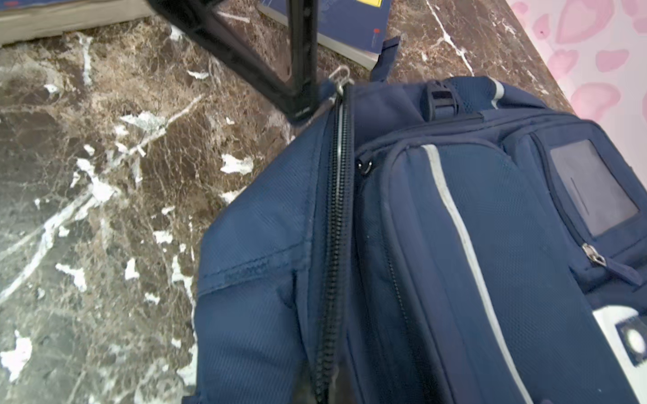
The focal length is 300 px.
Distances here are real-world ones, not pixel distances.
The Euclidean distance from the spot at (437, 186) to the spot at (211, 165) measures 15.1 cm.
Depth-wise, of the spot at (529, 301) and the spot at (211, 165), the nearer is the spot at (529, 301).
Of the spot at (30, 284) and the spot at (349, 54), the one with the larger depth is the spot at (349, 54).
